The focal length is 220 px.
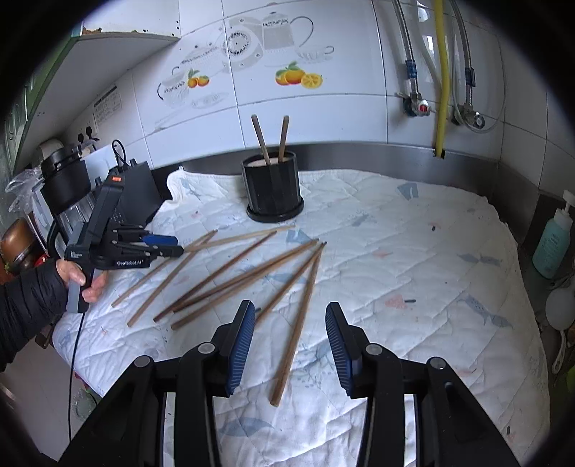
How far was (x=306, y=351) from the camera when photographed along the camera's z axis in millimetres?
199

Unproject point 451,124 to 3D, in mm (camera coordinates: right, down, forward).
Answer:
(362, -274, 329)

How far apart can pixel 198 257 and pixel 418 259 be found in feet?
1.122

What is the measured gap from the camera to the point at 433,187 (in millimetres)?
388

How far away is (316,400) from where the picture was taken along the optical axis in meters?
0.156

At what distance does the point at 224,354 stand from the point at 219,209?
44.4 cm

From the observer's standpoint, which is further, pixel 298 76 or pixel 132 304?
pixel 298 76

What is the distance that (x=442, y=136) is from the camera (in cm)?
34.6

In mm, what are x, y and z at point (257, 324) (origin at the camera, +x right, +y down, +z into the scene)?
(-35, 85, 230)

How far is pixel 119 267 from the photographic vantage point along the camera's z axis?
0.701 feet

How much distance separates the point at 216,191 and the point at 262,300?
1.221ft

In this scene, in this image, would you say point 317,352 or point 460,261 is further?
point 460,261

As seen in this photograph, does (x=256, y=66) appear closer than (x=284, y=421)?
No

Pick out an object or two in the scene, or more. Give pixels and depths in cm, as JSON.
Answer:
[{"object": "loose chopsticks", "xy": [222, 273], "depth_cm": 30.6}, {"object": "single chopstick", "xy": [298, 323], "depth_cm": 22.2}]

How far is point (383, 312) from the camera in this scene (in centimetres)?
21.9

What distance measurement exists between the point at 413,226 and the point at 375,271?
14.2 cm

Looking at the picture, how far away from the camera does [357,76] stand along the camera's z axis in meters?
0.334

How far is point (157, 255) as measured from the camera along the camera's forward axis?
272 millimetres
